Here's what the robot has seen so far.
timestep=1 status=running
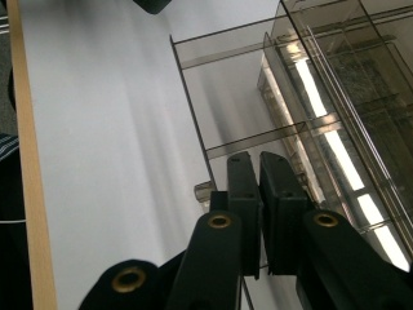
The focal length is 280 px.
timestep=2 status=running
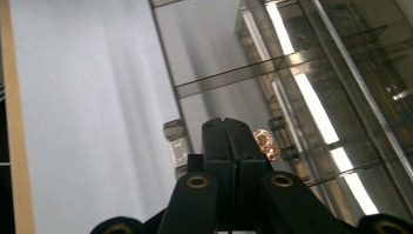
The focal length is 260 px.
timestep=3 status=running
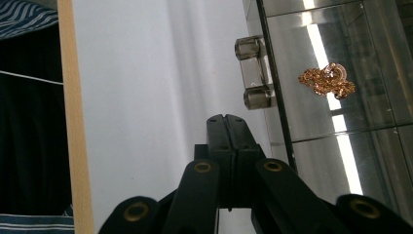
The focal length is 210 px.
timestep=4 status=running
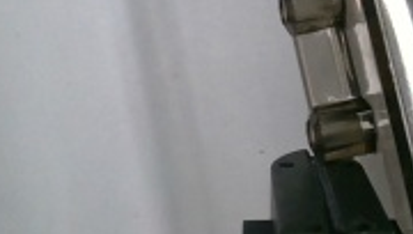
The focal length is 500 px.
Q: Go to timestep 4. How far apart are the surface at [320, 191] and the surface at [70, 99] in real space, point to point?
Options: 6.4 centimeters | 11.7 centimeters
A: 11.7 centimeters
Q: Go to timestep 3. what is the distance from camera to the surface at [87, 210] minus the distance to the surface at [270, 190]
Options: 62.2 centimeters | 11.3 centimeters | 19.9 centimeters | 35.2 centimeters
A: 11.3 centimeters
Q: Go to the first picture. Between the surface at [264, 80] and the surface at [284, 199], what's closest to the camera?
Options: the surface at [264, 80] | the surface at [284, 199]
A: the surface at [284, 199]
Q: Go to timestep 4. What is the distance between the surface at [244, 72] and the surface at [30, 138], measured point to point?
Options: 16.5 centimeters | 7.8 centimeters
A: 7.8 centimeters
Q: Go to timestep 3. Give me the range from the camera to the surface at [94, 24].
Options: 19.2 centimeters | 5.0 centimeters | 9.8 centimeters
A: 19.2 centimeters
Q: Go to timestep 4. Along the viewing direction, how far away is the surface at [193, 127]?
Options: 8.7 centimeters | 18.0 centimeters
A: 18.0 centimeters
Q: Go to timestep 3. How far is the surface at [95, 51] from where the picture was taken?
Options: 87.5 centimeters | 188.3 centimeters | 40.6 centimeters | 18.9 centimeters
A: 18.9 centimeters
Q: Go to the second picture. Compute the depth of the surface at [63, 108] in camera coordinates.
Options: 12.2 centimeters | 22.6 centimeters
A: 22.6 centimeters
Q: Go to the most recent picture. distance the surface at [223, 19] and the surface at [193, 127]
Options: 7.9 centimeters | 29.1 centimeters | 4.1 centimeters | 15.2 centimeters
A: 4.1 centimeters
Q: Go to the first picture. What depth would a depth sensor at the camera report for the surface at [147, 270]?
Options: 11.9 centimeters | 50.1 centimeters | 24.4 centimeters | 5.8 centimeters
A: 5.8 centimeters
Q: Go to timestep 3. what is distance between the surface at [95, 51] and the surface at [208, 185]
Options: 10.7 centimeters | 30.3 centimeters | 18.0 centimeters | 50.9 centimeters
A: 18.0 centimeters
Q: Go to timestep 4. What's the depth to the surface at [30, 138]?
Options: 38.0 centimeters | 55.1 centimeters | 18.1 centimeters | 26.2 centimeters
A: 18.1 centimeters
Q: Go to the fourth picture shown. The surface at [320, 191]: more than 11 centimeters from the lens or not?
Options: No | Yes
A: No
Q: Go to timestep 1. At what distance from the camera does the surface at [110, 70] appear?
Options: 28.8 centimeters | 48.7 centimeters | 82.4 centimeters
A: 28.8 centimeters
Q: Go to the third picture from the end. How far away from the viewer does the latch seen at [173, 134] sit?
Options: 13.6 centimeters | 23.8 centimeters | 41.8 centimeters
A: 13.6 centimeters
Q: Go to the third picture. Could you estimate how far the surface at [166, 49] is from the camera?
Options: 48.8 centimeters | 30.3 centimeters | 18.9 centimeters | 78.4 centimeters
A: 18.9 centimeters
